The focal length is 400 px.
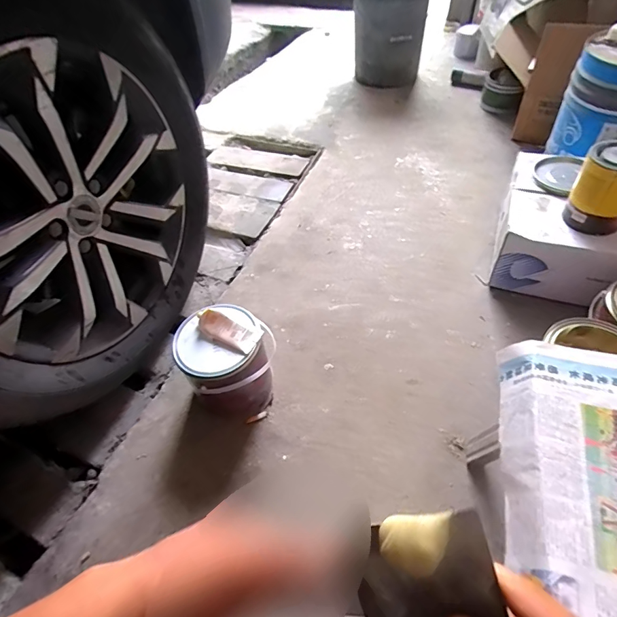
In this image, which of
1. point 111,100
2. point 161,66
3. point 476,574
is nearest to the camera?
point 476,574

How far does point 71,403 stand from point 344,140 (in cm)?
124.0

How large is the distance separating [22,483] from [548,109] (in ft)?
5.662

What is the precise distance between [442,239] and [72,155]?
87.1cm

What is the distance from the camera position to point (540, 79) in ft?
4.076

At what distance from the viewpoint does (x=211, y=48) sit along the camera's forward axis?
92.1cm

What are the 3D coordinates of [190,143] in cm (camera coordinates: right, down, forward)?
(-26.3, -36.7, 90.1)

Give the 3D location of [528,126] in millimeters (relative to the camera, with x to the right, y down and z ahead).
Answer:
(720, -595, 1325)

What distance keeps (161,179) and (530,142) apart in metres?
1.210

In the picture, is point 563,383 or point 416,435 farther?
point 416,435

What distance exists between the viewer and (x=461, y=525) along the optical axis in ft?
0.608

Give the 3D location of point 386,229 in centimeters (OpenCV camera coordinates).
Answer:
(21.9, -22.3, 113.9)

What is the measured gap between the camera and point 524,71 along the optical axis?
4.229 ft

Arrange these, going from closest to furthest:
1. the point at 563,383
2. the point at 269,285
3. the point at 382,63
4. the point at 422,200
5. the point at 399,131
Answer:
the point at 563,383 → the point at 269,285 → the point at 422,200 → the point at 399,131 → the point at 382,63

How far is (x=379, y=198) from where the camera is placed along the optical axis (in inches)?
48.22

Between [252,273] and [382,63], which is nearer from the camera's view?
[252,273]

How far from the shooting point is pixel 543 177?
3.197 ft

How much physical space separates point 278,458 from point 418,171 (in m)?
1.008

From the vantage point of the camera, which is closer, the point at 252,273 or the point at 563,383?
the point at 563,383

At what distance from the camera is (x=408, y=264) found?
3.452 feet

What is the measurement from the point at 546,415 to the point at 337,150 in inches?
46.79

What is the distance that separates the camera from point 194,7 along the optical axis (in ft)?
2.679

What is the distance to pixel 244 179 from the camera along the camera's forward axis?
135.9 cm
